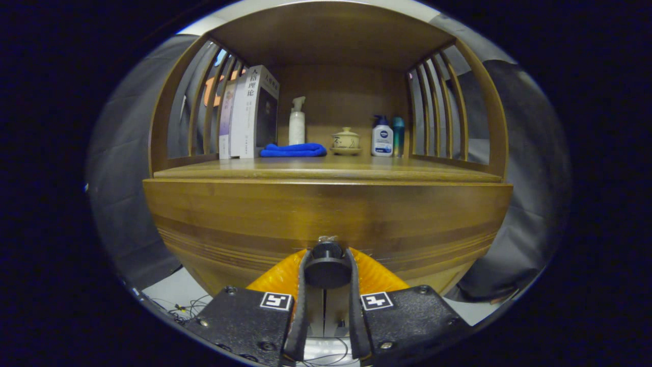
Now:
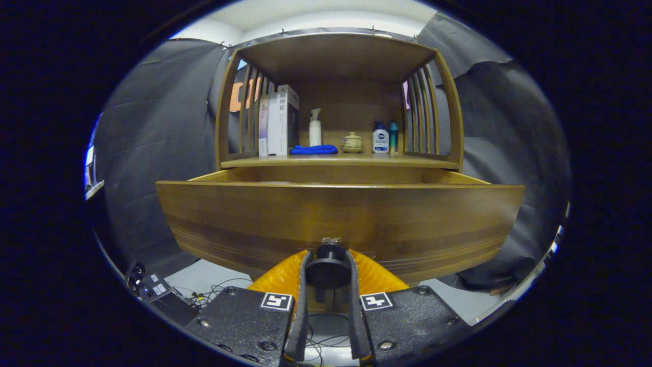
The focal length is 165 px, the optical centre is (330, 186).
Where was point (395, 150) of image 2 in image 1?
[399, 153]
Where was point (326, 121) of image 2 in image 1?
[313, 114]
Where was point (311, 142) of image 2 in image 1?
[291, 141]
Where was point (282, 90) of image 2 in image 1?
[254, 72]
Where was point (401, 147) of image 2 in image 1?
[407, 149]
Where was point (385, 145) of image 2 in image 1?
[388, 145]
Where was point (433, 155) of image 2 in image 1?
[461, 162]
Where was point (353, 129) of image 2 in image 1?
[347, 125]
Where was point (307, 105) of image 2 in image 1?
[289, 94]
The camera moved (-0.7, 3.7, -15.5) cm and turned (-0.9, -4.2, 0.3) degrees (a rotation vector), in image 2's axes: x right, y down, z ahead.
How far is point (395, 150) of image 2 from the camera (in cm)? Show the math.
In image 1: (399, 153)
Lens distortion: too large to triangulate
Depth ≈ 59.8 cm
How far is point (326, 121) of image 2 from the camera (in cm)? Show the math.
In image 1: (313, 114)
Lens distortion: too large to triangulate
Depth ≈ 60.1 cm
